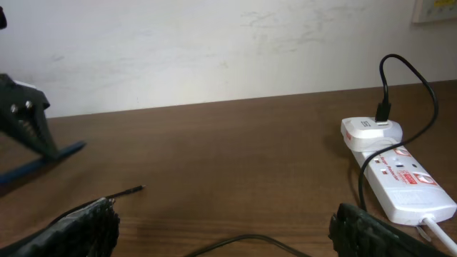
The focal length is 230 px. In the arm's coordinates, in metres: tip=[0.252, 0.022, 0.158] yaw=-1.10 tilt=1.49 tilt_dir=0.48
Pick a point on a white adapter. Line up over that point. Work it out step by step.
White adapter: pixel (371, 130)
Where the gripper would land: below the image
Error right in the image ≈ 0.183 m
Error up in the image ≈ 0.208 m
Image right, in the arm's axes = (cos(yaw), sin(yaw)) = (cos(-1.10), sin(-1.10)) = (0.454, -0.891)
Image up, in the arm's axes = (-sin(yaw), cos(yaw)) = (0.891, 0.454)
Move = error right · image right + error up · image up = 0.183 · (0.454, -0.891) + 0.208 · (0.891, 0.454) = (0.268, -0.069) m
New position = tip + move = (0.252, 0.022) + (0.268, -0.069) = (0.520, -0.047) m
Length of the move = √(0.268² + (-0.069)²) = 0.277 m
Lined up before the move (within 0.02 m)? 0.277 ≥ 0.02, so no
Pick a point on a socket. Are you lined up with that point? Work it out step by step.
Socket: pixel (400, 178)
Where the gripper would land: below the image
Error right in the image ≈ 0.191 m
Error up in the image ≈ 0.148 m
Image right, in the arm's axes = (cos(yaw), sin(yaw)) = (cos(-1.10), sin(-1.10)) = (0.454, -0.891)
Image up, in the arm's axes = (-sin(yaw), cos(yaw)) = (0.891, 0.454)
Move = error right · image right + error up · image up = 0.191 · (0.454, -0.891) + 0.148 · (0.891, 0.454) = (0.219, -0.103) m
New position = tip + move = (0.252, 0.022) + (0.219, -0.103) = (0.471, -0.081) m
Length of the move = √(0.219² + (-0.103)²) = 0.242 m
Lined up (within 0.02 m)? 0.242 ≥ 0.02, so no
